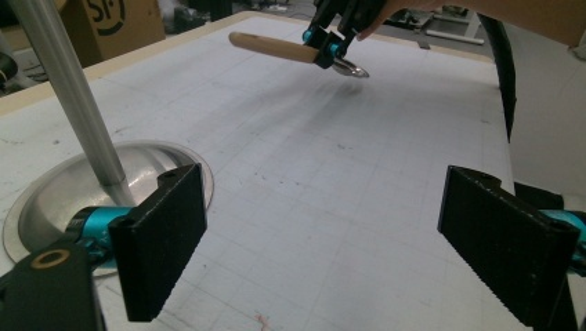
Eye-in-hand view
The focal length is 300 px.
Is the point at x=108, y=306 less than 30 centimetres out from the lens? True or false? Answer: True
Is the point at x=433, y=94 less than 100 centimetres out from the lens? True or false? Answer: True
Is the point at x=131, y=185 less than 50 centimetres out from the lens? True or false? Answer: True
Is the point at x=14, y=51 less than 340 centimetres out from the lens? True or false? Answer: True
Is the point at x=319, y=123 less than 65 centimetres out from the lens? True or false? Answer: True
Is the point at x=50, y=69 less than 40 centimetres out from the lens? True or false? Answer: True
